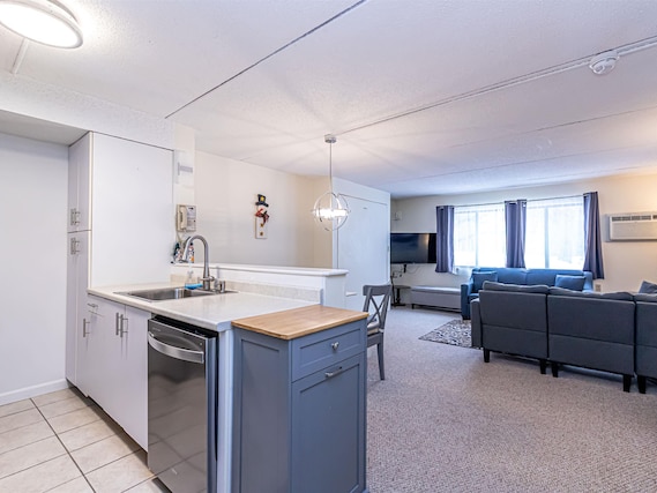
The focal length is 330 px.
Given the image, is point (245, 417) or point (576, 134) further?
point (576, 134)

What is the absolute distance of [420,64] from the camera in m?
2.13

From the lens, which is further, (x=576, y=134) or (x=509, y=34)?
(x=576, y=134)

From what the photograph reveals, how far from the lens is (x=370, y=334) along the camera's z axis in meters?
3.01

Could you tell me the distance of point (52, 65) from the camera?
2.25m

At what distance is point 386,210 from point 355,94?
4178 millimetres

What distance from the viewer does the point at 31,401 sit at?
2.78 meters

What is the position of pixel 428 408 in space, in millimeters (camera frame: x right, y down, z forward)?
(789, 1266, 2586)

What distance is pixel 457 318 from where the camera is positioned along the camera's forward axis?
19.5 feet

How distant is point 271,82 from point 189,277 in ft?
5.59

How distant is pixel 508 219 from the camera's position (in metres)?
6.18

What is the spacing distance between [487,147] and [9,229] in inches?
180

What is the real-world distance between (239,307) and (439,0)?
1853mm

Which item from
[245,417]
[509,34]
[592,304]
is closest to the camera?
[245,417]

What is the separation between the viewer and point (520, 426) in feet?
7.53

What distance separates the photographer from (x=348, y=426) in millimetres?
1551

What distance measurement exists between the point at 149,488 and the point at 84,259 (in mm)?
1806

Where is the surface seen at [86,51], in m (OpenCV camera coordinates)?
(-1.45, -1.17, 2.07)

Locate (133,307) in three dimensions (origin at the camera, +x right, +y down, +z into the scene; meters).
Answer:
(-1.16, 0.37, 2.05)

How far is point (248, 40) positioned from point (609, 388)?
12.9 feet

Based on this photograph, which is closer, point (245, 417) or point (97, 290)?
point (245, 417)

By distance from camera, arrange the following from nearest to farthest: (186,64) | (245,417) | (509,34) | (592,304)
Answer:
1. (245,417)
2. (509,34)
3. (186,64)
4. (592,304)

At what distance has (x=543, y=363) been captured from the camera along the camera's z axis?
3254 millimetres
